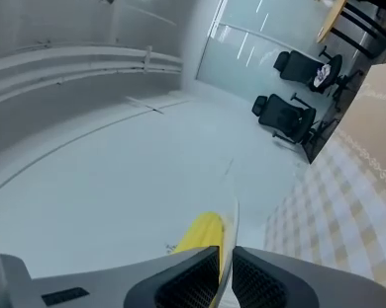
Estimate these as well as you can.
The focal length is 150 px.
In this image, which is closer: the spot at pixel (248, 141) or the spot at pixel (151, 145)? Reply in plain English. Answer: In the depth comparison of the spot at pixel (248, 141) and the spot at pixel (151, 145), the closer one is the spot at pixel (151, 145).
Is the camera closer to the spot at pixel (337, 135) than to the spot at pixel (253, 171)? Yes or no? Answer: Yes.
In this image, which is closer: the spot at pixel (115, 163) or the spot at pixel (115, 244)? Reply in plain English. Answer: In this photo, of the spot at pixel (115, 163) and the spot at pixel (115, 244), the one closer to the camera is the spot at pixel (115, 244).
